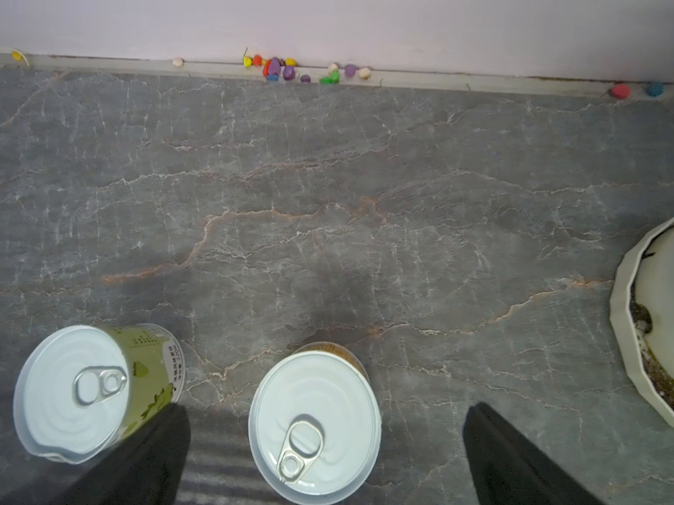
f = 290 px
What's the depth of the green-labelled can near (76, 390) in this frame, in metres?

0.179 metres

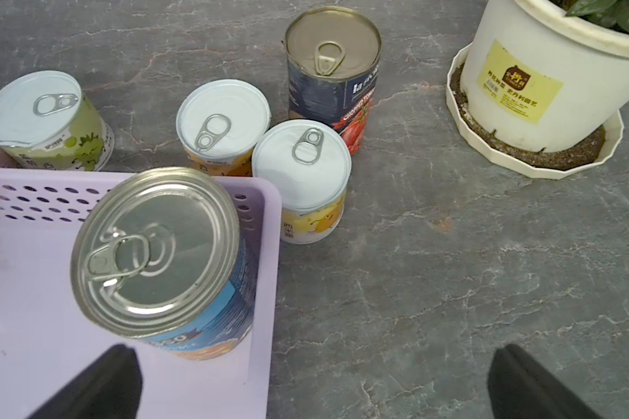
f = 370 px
What's the depth of the blue silver-topped can near (163, 258) in this frame, in metres?

0.191 metres

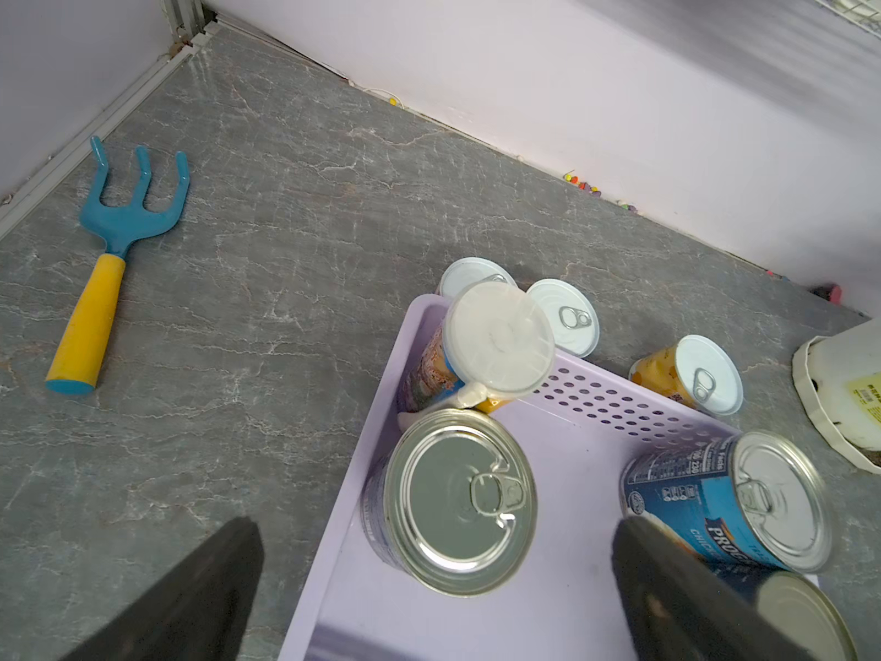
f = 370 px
What's the depth of the white-capped tin near (499, 337) in this frame, in metres?

0.205 metres

